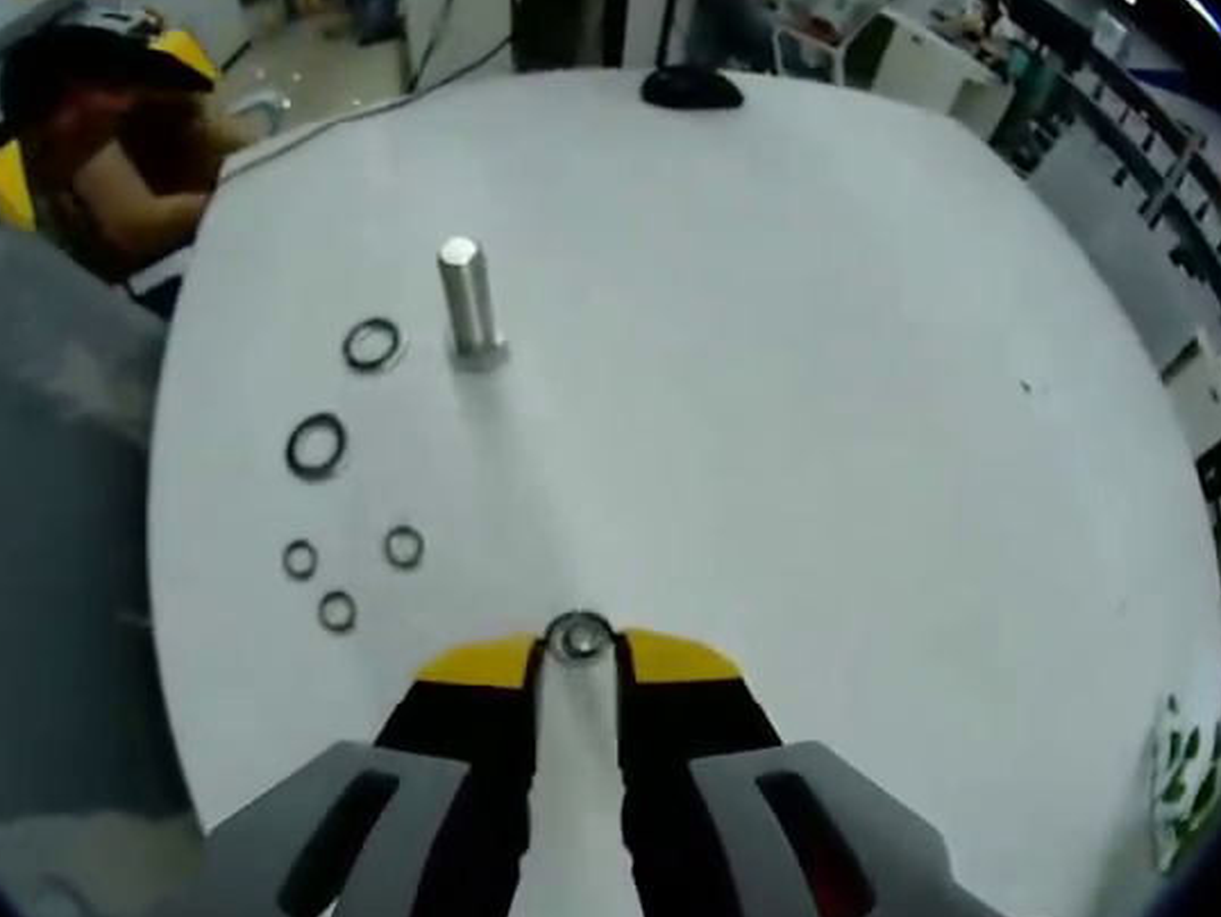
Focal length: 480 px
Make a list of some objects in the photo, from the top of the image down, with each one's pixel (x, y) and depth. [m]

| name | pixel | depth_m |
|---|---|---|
| black round stand base | [686, 85] | 0.364 |
| silver metal bolt | [461, 262] | 0.178 |

